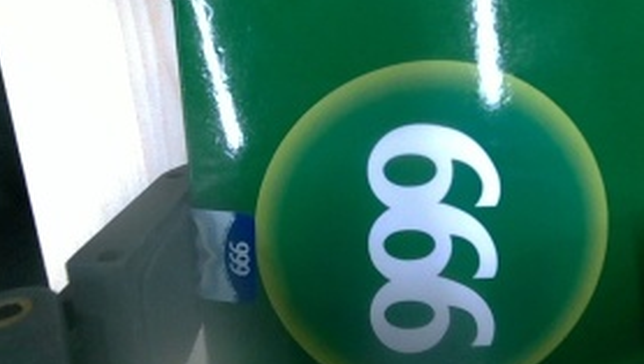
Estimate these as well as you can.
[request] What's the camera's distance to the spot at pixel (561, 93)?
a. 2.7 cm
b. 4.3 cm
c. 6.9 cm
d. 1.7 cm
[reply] c. 6.9 cm
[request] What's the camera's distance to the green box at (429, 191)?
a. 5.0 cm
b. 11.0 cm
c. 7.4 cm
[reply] c. 7.4 cm
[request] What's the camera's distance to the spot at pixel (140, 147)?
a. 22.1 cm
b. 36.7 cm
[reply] a. 22.1 cm
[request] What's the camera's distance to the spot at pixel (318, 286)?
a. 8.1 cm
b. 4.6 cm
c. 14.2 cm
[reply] a. 8.1 cm
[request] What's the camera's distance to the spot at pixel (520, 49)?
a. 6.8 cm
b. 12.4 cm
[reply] a. 6.8 cm
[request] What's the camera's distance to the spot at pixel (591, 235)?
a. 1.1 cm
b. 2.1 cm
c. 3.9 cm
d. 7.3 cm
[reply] d. 7.3 cm
